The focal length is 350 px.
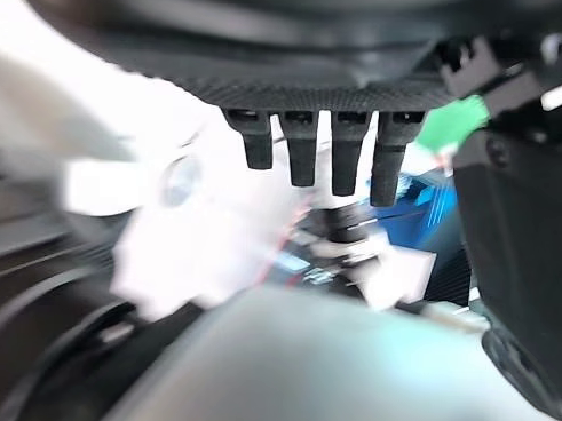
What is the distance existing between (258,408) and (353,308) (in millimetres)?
98

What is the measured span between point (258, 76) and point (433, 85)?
3.4 cm

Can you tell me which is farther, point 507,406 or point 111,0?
point 507,406

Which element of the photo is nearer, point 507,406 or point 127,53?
point 127,53

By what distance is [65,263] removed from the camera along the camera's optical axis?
0.698 ft

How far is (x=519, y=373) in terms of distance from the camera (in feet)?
0.25

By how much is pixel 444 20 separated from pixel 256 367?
0.18 m

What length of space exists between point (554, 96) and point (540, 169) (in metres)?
0.01

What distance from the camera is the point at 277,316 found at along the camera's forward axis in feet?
0.71

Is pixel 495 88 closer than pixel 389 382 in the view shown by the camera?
Yes

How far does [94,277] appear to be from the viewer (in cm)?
22.0

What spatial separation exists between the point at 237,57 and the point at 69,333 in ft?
0.59

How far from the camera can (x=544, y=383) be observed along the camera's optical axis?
0.07 meters

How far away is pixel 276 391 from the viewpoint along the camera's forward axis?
17.4 cm

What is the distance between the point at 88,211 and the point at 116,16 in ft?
0.86

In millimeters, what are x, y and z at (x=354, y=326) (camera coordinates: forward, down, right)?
(216, 74, 47)

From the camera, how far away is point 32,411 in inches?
6.77

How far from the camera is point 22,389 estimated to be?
0.17 metres

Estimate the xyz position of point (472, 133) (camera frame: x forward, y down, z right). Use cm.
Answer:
(6.7, -1.6, 3.9)

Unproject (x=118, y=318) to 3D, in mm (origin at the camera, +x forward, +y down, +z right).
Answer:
(205, 61, -91)

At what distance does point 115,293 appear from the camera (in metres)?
0.21
